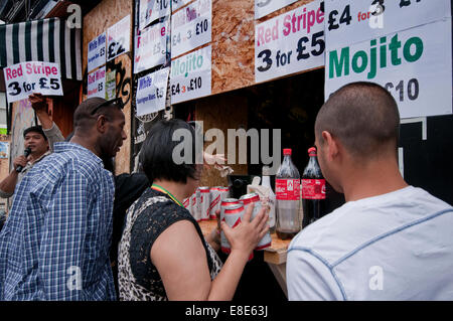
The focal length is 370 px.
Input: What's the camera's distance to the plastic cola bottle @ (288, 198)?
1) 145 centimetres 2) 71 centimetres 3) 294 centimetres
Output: 1
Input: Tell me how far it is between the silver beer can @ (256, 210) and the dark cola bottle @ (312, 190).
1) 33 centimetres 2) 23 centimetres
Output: 1
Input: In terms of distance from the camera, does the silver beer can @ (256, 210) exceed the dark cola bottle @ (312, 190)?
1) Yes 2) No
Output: 2
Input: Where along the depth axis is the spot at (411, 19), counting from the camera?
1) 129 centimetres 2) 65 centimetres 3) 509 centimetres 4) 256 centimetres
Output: 1
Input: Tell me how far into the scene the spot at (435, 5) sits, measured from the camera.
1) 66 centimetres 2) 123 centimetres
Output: 2
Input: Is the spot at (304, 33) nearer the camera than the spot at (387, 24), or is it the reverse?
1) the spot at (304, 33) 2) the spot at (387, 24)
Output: 2
